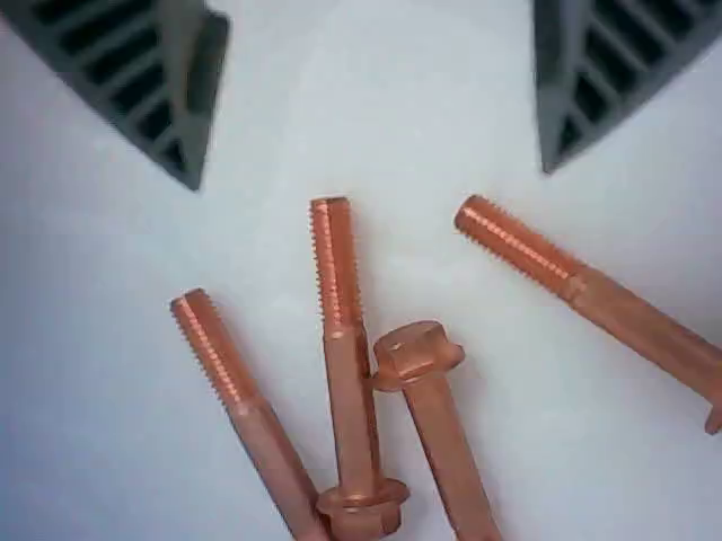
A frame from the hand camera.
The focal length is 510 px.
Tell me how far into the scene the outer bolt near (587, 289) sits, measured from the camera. 4.3 centimeters
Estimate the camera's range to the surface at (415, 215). 4.4 centimeters
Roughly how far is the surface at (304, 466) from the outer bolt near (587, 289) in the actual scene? 2.7 centimeters
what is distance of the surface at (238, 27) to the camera 4.3 centimeters
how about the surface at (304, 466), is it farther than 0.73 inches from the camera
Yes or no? Yes
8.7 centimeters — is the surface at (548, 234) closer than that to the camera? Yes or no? Yes
